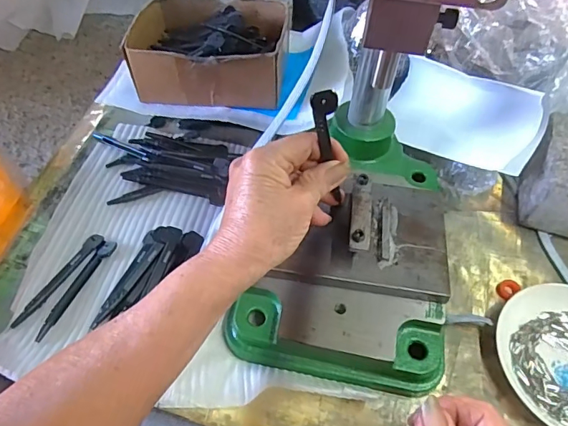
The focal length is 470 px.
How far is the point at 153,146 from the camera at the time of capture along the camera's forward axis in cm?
45.7

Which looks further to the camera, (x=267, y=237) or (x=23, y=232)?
(x=23, y=232)

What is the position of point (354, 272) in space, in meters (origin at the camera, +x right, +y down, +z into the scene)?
(0.052, 0.044, 0.352)

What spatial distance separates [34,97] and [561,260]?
1.276 metres

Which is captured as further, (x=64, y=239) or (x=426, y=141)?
(x=426, y=141)

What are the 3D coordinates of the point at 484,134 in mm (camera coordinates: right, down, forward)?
(185, -73, 438)

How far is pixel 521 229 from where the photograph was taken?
44.1 cm

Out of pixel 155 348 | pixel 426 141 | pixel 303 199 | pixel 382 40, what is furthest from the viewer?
pixel 426 141

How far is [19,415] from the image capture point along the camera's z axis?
0.235 m

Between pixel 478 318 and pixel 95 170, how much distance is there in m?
0.372

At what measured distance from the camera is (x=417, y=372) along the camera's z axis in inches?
13.22

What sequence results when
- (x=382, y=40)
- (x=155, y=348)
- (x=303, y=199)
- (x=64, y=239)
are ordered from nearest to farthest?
(x=382, y=40)
(x=155, y=348)
(x=303, y=199)
(x=64, y=239)

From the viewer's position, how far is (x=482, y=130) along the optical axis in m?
0.440

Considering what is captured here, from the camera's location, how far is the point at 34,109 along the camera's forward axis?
1.208m

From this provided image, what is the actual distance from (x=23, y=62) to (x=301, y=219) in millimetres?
1312

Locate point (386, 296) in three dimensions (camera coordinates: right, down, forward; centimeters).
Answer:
(7.5, 6.1, 34.7)

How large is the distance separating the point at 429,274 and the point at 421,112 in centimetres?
20.0

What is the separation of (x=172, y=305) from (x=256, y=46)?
34.1cm

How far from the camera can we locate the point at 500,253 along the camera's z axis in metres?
0.425

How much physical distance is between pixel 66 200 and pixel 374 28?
33.4 cm

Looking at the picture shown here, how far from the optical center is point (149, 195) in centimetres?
44.4

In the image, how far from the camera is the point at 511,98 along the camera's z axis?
0.421 metres

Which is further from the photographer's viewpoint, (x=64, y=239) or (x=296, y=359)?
(x=64, y=239)
